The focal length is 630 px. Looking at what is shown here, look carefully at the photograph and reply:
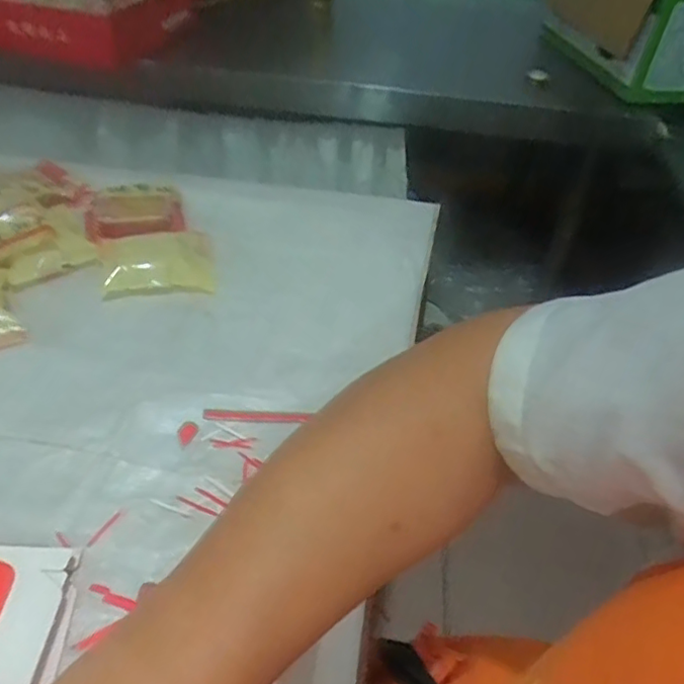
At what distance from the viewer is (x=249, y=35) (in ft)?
5.130

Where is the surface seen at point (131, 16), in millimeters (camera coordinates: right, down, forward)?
(-368, -568, 1095)

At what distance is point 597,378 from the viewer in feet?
0.771

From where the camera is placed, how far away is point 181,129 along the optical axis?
1.200 m

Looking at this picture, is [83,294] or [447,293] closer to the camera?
[83,294]

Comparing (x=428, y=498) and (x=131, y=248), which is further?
(x=131, y=248)

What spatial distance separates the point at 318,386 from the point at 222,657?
1.326 feet

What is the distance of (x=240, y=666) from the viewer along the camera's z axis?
0.711 feet

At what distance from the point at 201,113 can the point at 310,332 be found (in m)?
0.688

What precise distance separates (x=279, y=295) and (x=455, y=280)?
2.754 ft

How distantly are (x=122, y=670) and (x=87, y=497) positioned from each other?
329 mm

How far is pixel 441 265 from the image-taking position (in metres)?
1.475

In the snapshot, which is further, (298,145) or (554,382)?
(298,145)

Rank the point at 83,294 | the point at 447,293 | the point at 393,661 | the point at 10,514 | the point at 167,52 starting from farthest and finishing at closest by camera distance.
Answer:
the point at 447,293
the point at 167,52
the point at 83,294
the point at 10,514
the point at 393,661

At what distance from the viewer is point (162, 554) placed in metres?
0.483

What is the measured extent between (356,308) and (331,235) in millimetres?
128

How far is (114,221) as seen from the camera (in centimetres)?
75.0

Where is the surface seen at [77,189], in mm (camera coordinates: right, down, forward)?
(-337, -194, 799)

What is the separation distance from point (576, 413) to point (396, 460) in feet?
0.237

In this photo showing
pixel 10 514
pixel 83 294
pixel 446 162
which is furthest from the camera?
pixel 446 162

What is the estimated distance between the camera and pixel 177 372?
0.612m

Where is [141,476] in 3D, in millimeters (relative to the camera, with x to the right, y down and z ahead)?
(-170, 114, 532)

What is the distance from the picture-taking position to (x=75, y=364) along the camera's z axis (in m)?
0.611
